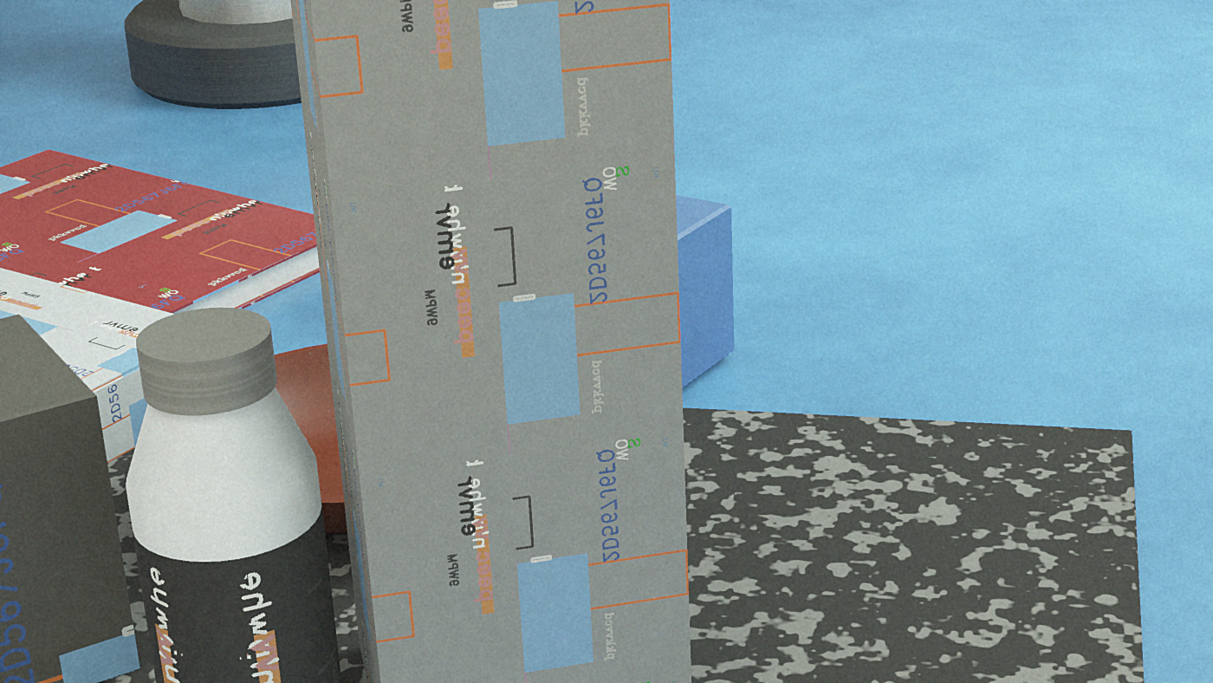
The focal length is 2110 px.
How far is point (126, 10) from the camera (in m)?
1.183
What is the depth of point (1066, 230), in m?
0.818
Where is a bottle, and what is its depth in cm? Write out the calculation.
Position in the image: (227, 510)
Opposite edges: (130, 511), (319, 490)
Size in pixels = √((319 - 130)² + (511 - 490)²) = 190 px
Actual size ≈ 4.2 cm
Depth = focal length · actual size / size in pixels = 2110 · 4.2 / 190 = 46.6 cm
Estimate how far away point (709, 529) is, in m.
0.612
